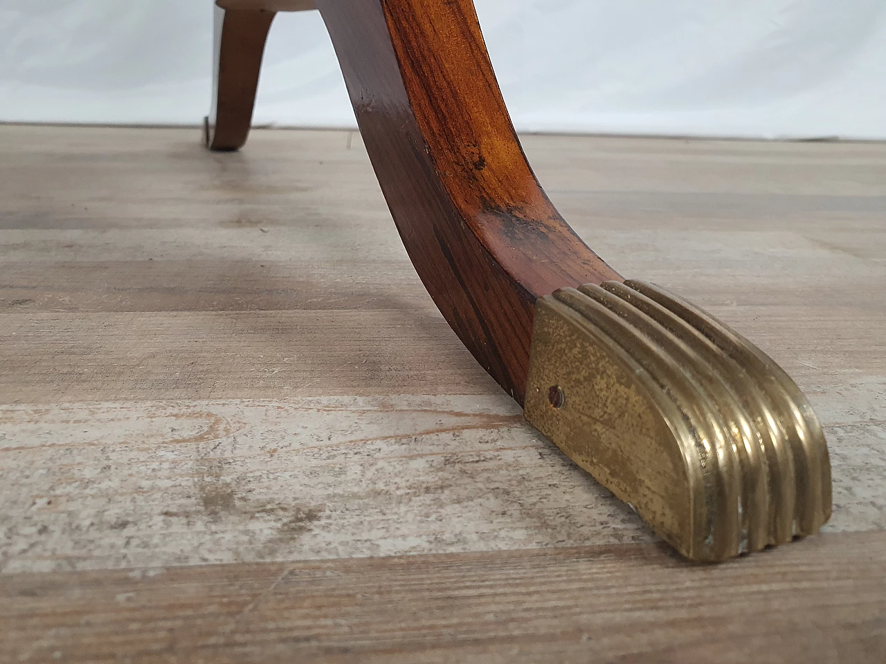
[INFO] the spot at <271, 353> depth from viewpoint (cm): 25.4
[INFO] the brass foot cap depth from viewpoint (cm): 20.0
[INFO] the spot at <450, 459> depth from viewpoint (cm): 22.2
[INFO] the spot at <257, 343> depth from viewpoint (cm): 25.8
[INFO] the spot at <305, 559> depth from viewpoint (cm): 20.0
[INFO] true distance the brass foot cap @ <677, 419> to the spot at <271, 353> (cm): 9.5
